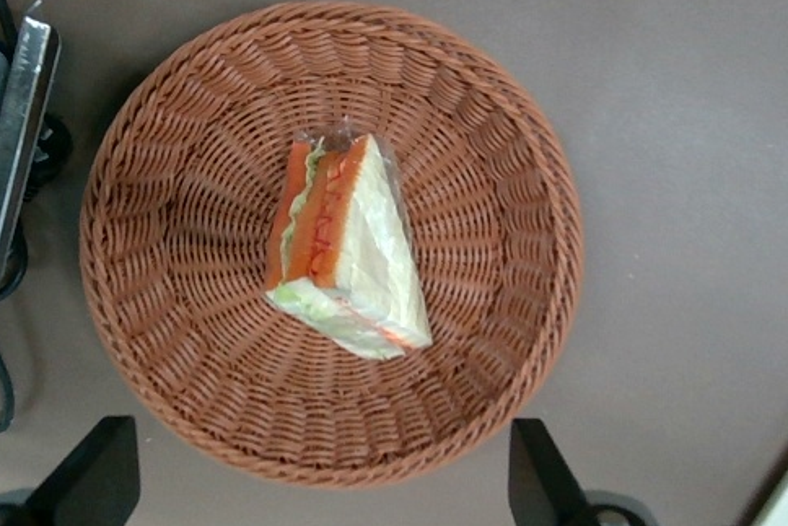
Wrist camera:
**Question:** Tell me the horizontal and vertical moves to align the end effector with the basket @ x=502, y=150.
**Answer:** 8.8 cm right and 6.0 cm up

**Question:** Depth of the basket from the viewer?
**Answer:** 37.3 cm

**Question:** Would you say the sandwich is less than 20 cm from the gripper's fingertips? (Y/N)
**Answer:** Y

